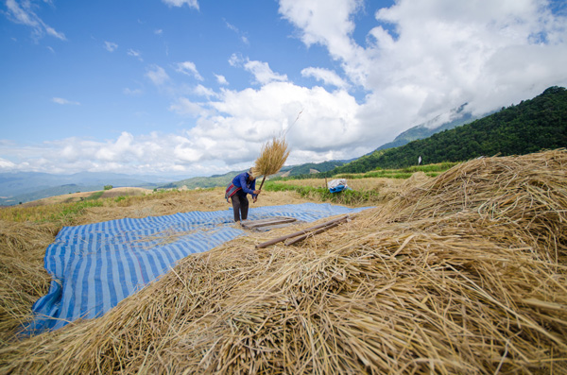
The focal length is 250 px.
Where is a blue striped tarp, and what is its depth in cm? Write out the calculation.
Location: (137, 257)
Edges: (35, 305), (361, 209)
Span in pixels = sqrt((361 - 35)**2 + (305 - 209)**2) = 340 px
Actual span ~ 536.2 cm
Distance from the camera = focal length * actual span / span in pixels = 250 * 536.2 / 340 = 394.3 cm
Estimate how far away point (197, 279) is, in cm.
238.0
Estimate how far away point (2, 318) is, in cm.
256.1
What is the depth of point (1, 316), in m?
2.558
